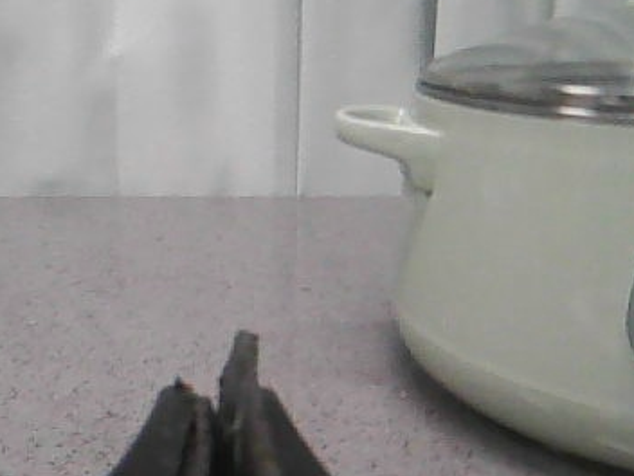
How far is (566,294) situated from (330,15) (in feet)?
1.57

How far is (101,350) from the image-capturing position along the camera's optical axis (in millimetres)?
443

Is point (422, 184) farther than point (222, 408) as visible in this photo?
Yes

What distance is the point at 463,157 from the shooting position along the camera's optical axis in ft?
1.14

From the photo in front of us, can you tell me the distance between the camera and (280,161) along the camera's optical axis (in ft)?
2.58

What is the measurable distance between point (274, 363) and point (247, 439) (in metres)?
0.33

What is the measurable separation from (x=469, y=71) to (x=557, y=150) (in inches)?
2.55

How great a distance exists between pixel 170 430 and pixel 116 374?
319 millimetres

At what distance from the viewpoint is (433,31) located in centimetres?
77.2

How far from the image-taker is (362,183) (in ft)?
2.62

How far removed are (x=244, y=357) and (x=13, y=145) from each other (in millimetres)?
662

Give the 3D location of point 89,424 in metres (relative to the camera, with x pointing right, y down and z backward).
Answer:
(-0.096, 0.079, -0.366)

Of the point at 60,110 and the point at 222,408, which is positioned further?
the point at 60,110

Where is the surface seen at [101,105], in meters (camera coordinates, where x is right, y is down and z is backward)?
(-0.186, -0.115, -0.753)

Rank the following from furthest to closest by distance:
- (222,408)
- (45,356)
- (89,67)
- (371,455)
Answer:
(89,67)
(45,356)
(371,455)
(222,408)

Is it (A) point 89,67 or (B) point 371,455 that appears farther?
(A) point 89,67

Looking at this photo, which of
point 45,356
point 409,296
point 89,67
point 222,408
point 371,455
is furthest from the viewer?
point 89,67

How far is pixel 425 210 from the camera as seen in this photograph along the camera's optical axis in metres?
0.37

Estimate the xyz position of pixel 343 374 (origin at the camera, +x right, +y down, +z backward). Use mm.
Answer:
(12, 65, -425)

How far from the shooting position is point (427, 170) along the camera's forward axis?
1.199ft

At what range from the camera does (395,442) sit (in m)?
0.36

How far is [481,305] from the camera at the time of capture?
34.5 centimetres

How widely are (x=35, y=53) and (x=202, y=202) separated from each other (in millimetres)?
190
